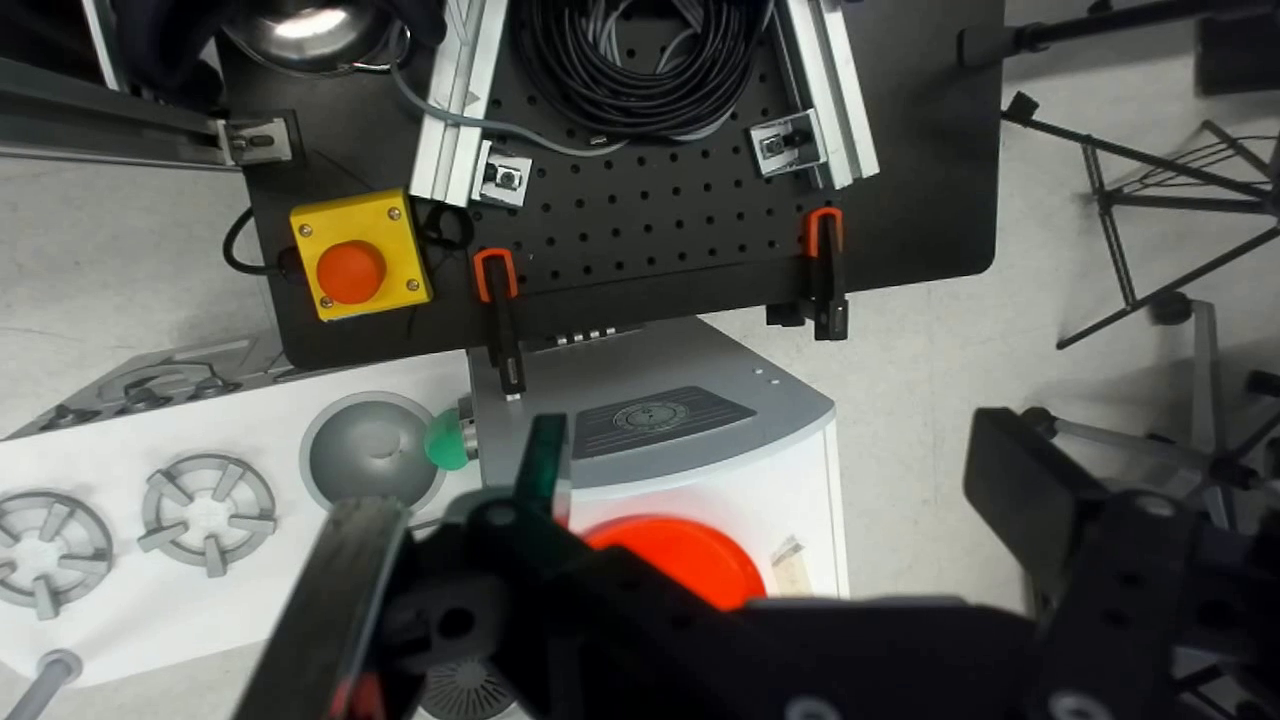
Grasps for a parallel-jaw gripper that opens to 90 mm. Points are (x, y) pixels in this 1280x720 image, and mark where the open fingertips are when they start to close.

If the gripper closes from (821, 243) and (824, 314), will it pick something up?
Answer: No

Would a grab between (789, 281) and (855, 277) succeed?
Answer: Yes

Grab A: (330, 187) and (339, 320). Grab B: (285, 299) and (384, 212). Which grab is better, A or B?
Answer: A

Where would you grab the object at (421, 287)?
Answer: [[299, 264], [434, 238]]

